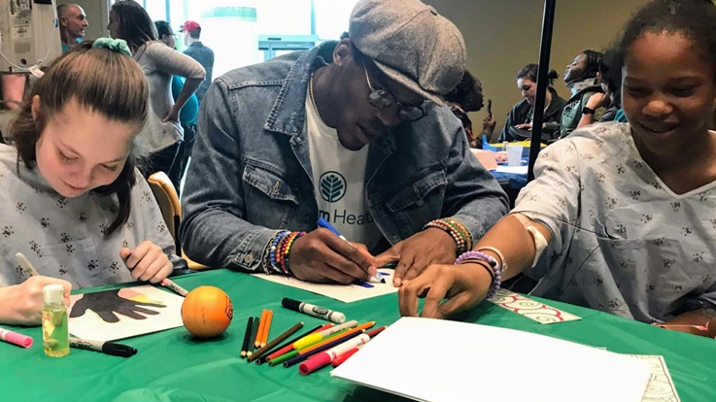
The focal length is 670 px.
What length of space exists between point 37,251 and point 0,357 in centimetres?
42

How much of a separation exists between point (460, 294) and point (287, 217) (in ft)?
1.81

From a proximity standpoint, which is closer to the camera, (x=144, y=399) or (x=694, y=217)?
(x=144, y=399)

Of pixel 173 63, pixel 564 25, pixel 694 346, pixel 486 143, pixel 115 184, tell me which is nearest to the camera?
pixel 694 346

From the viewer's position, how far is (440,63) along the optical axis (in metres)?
1.35

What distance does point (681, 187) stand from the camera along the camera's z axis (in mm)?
1371

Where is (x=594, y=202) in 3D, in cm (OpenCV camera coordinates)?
(48, 0, 143)

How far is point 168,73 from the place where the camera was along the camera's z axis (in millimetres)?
3647

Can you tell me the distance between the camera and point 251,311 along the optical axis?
108 centimetres

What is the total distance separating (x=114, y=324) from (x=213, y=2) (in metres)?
6.91

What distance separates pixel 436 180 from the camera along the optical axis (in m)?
1.59

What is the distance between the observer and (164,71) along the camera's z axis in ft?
11.9

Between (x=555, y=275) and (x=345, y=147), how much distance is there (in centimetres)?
54

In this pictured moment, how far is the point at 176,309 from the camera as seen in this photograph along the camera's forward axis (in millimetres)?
1076

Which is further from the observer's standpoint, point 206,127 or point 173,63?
point 173,63

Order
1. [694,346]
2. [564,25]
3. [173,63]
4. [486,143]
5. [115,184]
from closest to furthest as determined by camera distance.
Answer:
1. [694,346]
2. [115,184]
3. [173,63]
4. [486,143]
5. [564,25]

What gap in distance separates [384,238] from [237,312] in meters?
0.63

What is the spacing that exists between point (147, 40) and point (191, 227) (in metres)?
2.52

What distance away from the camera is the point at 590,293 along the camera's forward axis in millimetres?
1400

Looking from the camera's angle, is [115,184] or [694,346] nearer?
[694,346]

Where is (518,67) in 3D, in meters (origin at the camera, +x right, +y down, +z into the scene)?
(1.33, -1.11, 5.71)

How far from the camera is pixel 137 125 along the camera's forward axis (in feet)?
4.00

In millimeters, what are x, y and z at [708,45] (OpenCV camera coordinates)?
(635, -284, 1274)
